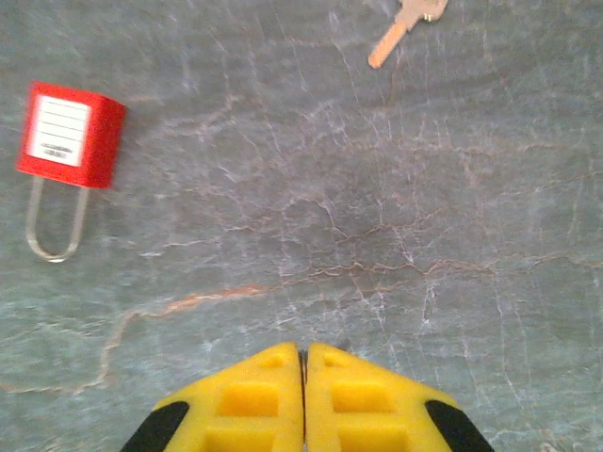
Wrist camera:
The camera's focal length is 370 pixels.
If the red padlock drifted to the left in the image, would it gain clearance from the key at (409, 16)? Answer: yes
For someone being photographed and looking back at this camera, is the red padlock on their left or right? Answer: right
